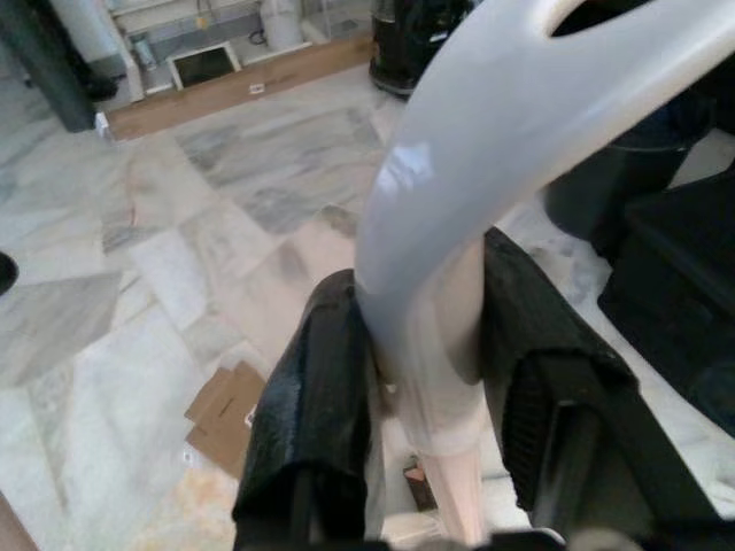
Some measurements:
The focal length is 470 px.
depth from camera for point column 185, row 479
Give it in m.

Around 0.782 meters.

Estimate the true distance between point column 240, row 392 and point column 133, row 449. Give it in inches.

About 9.6 inches, straight-line.

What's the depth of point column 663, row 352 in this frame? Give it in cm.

Estimated at 78.9 centimeters.

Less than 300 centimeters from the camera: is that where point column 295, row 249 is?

Yes.

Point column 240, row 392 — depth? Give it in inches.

About 30.8 inches.

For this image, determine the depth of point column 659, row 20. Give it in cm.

Close to 7.1 centimeters.

